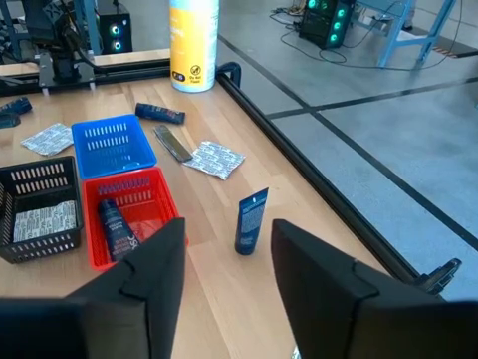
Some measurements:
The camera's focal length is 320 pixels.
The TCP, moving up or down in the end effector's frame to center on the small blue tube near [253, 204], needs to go 109 millimetres down.
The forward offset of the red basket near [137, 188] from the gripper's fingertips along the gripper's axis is 352 millimetres.
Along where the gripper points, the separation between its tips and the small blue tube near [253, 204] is 252 millimetres.
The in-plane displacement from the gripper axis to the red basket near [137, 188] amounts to 107 millimetres to the left and 131 millimetres down.
